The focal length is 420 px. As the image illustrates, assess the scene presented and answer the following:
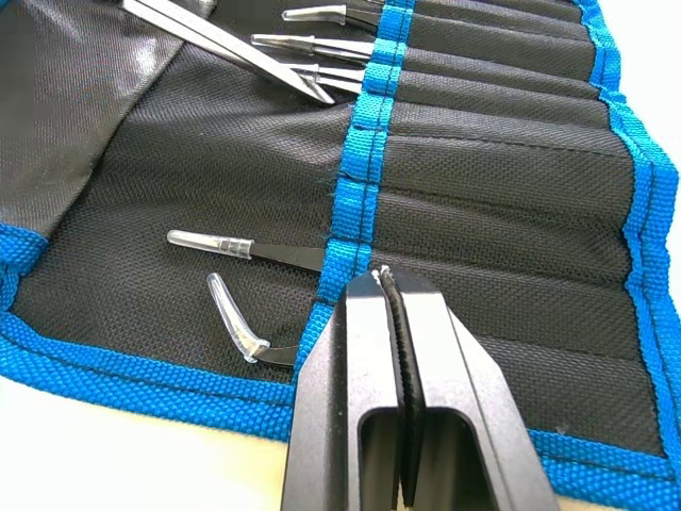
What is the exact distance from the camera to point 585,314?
0.109 m

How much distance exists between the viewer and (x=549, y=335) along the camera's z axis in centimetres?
10.6

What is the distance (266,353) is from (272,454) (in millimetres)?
22

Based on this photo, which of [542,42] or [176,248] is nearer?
[176,248]

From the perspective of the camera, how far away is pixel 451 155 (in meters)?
0.122

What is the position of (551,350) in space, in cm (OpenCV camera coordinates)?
(5.3, 2.4, 10.4)

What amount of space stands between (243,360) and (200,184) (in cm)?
5.6

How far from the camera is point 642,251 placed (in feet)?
0.381

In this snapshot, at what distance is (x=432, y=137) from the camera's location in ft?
0.422

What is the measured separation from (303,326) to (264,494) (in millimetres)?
38

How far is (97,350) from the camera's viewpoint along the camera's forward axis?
0.102 meters

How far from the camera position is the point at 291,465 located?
5.5 cm

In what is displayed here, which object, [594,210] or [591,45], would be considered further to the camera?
[591,45]

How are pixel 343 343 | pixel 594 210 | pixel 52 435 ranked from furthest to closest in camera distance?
pixel 594 210
pixel 52 435
pixel 343 343

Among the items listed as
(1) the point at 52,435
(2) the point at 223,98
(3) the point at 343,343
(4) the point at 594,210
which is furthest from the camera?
(2) the point at 223,98

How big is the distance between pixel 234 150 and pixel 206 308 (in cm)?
4.8

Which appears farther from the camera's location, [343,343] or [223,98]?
[223,98]

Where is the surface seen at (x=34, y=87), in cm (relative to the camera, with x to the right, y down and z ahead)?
(-10.5, -5.8, 14.4)

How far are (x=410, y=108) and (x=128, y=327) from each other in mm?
107

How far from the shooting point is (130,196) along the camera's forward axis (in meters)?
0.129

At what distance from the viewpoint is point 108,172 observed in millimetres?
130

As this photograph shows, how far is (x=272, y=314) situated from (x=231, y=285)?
0.014 meters

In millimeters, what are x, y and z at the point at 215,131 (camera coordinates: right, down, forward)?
(-38, -38, 131)
